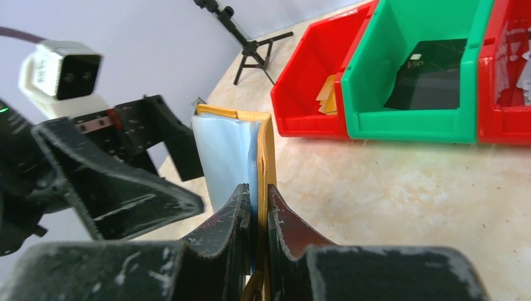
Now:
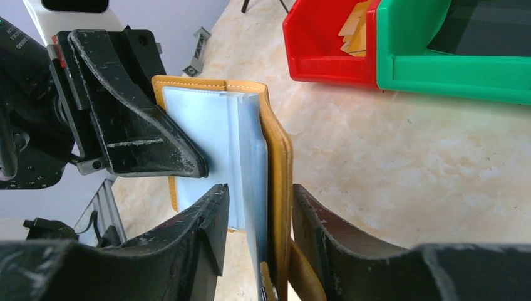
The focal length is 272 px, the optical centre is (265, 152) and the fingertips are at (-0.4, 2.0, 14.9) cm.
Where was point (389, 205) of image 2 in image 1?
[368, 232]
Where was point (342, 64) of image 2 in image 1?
[320, 121]
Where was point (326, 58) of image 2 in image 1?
[307, 117]
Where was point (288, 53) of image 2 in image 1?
[276, 115]
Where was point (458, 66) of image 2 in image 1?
[405, 117]
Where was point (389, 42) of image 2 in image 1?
[353, 102]
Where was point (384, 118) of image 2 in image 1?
[357, 162]
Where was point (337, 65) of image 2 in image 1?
[316, 122]
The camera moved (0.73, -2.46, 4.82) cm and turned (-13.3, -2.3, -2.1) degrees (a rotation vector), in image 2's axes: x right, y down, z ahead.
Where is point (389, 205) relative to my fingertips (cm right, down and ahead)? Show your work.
In image 1: (368, 232)
Lens distortion: small
Corrected for the turn = (368, 232) rotated by (13.3, 2.3, 2.1) degrees = (374, 171)
Shift in y = 171 - 205 = -34 px
Pixels from centre = 171 - 152 = 19 px
Depth = (focal length · move down - pixels from centre · move ahead) / shift = (272 · (-2.46) - 19 · 4.82) / (-34) = (-669.12 - 91.58) / (-34) = -760.7 / (-34) = 22.4 cm
Right of the camera ≈ 10.3 cm
Down from the camera ≈ 4.5 cm
Offset = (right, down, depth) - fingertips = (10.3, 4.5, 22.4) - (-0.4, 2.0, 14.9) = (10.7, 2.5, 7.5) cm
Would the fingertips close on that exact spot? no
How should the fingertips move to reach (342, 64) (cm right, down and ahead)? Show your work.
In image 1: (320, 121)
Lens distortion: small
Corrected for the turn = (320, 121) rotated by (13.3, 2.3, 2.1) degrees = (337, 56)
Shift in y = 56 - 64 = -8 px, too small to triangulate
Depth by eye ≈ 27.1 cm
Right of the camera = (x - centre x) · depth / focal length = (342 - 265) · 27.1 / 272 = 7.7 cm
Down from the camera = (y - centre y) · depth / focal length = (64 - 152) · 27.1 / 272 = -8.8 cm
Offset = (right, down, depth) - fingertips = (7.7, -8.8, 27.1) - (-0.4, 2.0, 14.9) = (8.1, -10.8, 12.2) cm
Would the fingertips close on that exact spot? no
